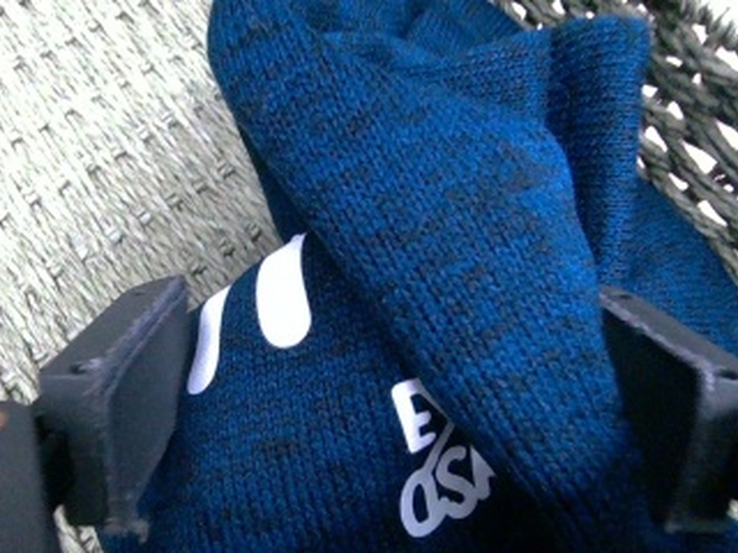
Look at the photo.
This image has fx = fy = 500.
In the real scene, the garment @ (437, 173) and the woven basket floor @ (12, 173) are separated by 146 mm, point to point.
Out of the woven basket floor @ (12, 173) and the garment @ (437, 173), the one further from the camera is the woven basket floor.
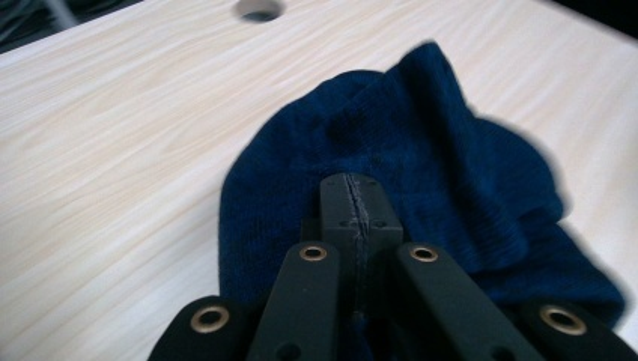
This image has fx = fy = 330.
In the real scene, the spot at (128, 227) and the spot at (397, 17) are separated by 306 mm, point to point.
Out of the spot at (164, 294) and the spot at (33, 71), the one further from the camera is the spot at (33, 71).
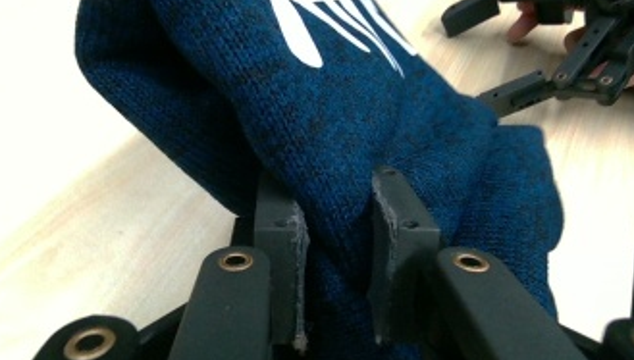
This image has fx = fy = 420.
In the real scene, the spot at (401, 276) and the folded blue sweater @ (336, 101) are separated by 42 mm, point to point.
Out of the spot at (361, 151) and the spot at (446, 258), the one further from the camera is the spot at (361, 151).
